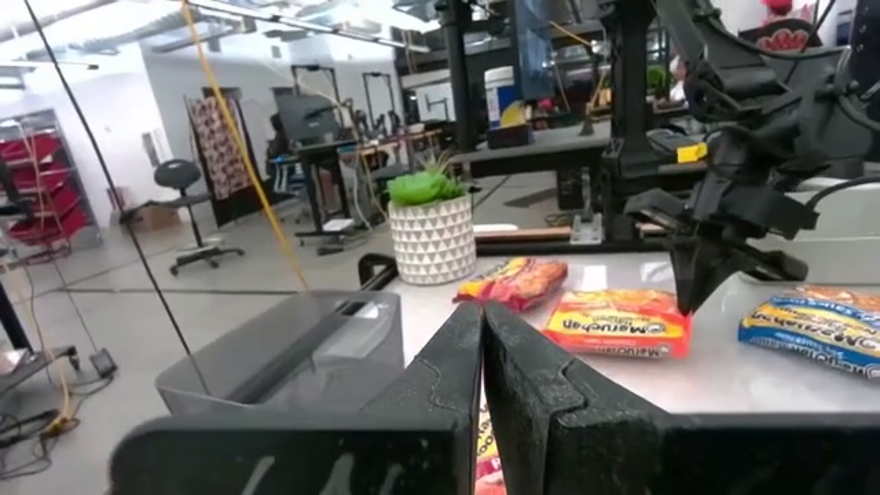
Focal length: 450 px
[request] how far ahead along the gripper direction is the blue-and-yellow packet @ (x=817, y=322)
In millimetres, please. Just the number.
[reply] 247
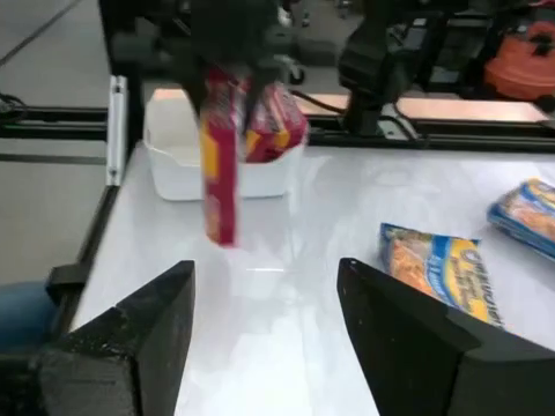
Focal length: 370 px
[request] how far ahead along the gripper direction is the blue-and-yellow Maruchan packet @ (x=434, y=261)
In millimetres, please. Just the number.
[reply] 244
